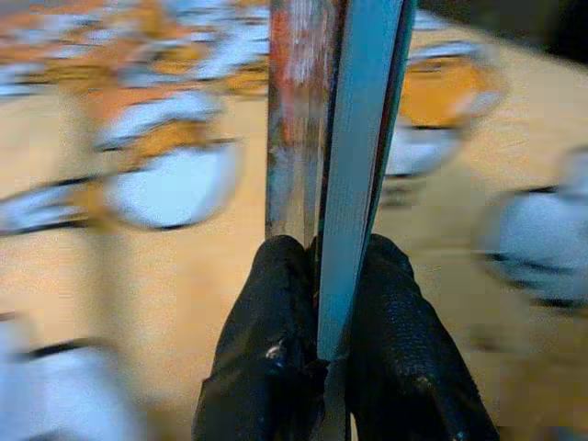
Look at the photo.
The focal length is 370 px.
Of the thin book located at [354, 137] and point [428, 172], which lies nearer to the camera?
thin book located at [354, 137]

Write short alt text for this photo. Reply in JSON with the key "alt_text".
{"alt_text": "Black gripper fingers holding a thin, flat item upright above a blurry tan surface with white and orange patches."}

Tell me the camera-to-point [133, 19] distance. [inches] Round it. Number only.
33

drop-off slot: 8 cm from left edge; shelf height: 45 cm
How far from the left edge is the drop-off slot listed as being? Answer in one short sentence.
The drop-off slot is listed as 8 cm from the left edge.

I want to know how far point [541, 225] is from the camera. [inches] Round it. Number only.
11

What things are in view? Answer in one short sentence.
Two black gripper fingers, a thin flat item held upright between them, and a blurry tan surface with white and orange patches are in view.

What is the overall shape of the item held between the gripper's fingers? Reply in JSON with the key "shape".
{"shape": "thin, flat and rectangular"}

